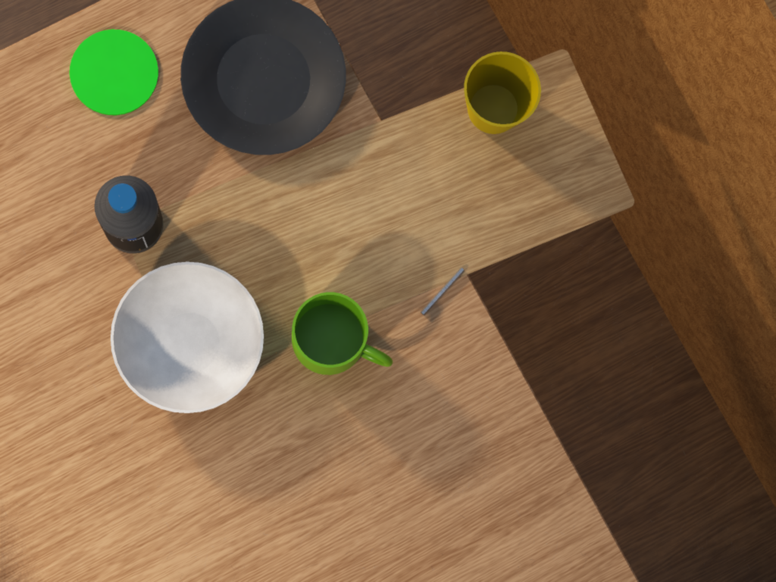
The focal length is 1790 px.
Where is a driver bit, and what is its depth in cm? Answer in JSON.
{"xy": [442, 291], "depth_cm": 206.8}
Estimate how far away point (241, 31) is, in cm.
210.1
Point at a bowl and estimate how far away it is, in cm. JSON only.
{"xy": [186, 337], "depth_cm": 204.4}
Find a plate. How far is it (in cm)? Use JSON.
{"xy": [263, 75], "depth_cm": 209.7}
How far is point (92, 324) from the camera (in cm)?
204.4
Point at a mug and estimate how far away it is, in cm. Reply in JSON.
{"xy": [333, 335], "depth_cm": 205.4}
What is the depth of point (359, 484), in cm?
203.4
